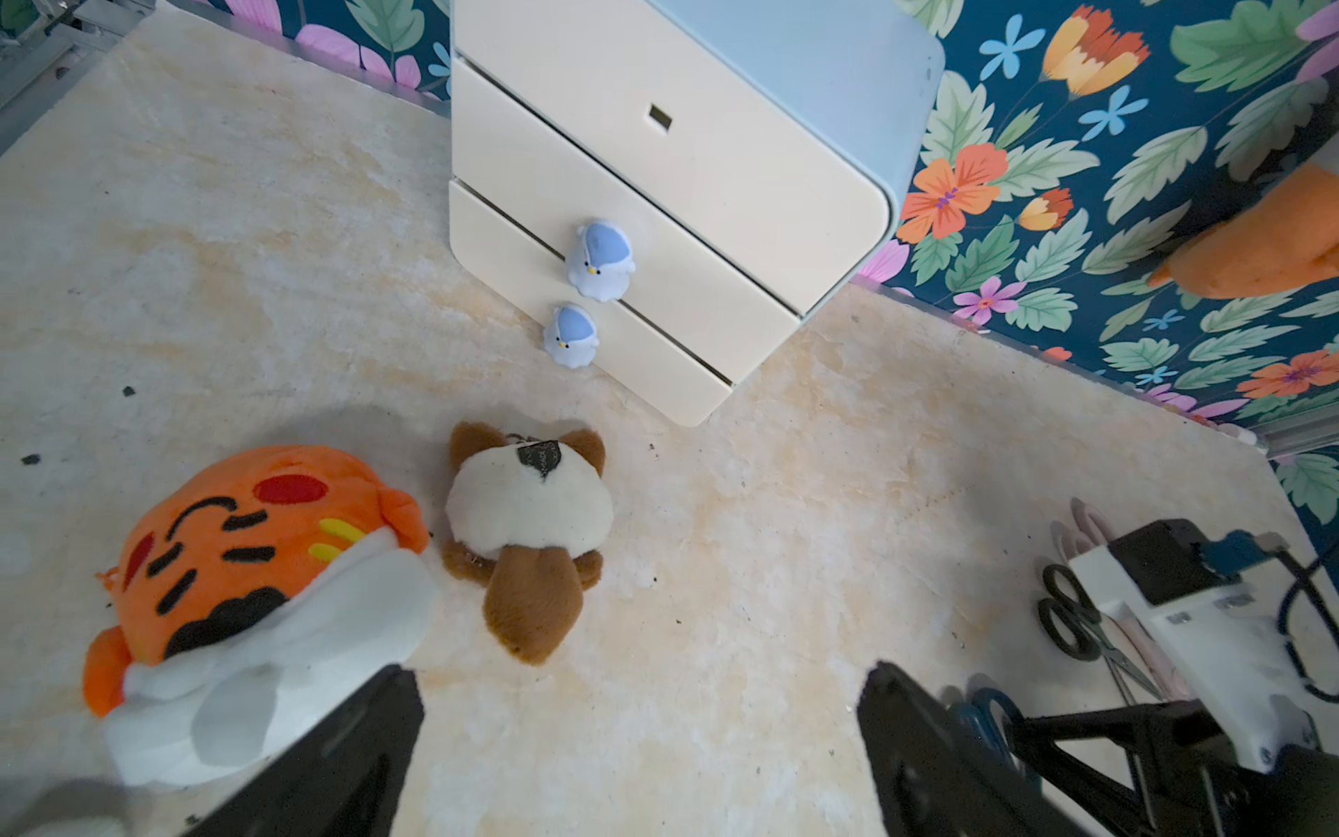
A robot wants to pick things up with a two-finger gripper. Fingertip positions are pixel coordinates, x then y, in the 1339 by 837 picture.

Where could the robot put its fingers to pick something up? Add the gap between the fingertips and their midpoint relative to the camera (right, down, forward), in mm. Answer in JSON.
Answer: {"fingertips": [[427, 538], [620, 531]], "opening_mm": 90, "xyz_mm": [-57, 51, 224]}

